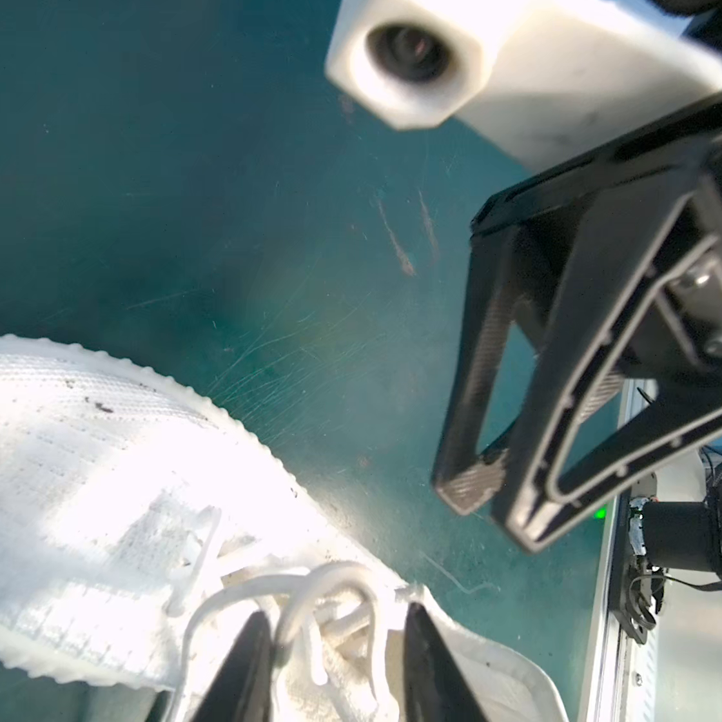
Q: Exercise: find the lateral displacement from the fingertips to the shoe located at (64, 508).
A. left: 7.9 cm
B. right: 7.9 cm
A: A
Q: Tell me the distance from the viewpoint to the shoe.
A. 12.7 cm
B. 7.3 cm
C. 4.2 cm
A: A
